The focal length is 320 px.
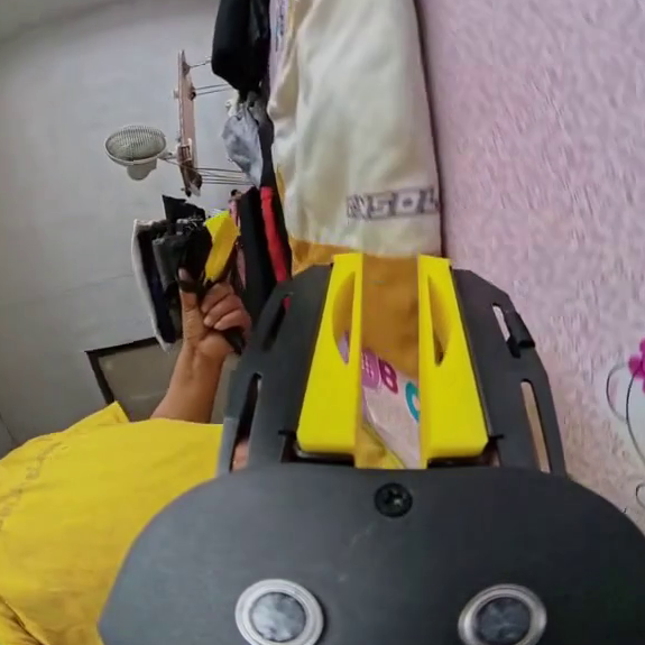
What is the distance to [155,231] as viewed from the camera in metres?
0.939

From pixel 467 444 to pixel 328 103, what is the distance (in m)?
0.233

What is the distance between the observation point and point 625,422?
3.60 inches

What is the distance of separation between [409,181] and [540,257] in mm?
91

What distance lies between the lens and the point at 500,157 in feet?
0.402

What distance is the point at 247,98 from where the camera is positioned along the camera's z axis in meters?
0.952

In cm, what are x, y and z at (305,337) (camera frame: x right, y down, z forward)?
(-0.5, 0.4, 8.8)

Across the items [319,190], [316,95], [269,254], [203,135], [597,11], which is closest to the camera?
[597,11]

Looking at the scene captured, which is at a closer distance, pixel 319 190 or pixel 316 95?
pixel 316 95

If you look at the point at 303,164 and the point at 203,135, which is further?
the point at 203,135

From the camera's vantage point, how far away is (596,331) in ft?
0.328

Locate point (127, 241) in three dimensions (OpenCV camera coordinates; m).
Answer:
(-1.214, -0.424, 1.738)

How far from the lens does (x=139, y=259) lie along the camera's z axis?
2.998 ft

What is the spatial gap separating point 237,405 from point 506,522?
0.062m

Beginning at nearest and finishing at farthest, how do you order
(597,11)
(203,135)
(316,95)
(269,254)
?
1. (597,11)
2. (316,95)
3. (269,254)
4. (203,135)

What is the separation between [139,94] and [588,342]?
2.308 meters

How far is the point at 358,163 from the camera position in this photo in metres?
0.194

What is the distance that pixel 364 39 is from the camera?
0.149 metres

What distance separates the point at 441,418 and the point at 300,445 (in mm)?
31

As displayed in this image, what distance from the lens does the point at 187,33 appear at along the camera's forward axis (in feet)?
4.548

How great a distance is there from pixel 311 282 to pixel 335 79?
176 mm

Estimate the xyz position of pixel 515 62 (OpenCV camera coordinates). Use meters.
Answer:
(0.083, -0.115, 0.091)

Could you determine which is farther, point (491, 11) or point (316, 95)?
point (316, 95)
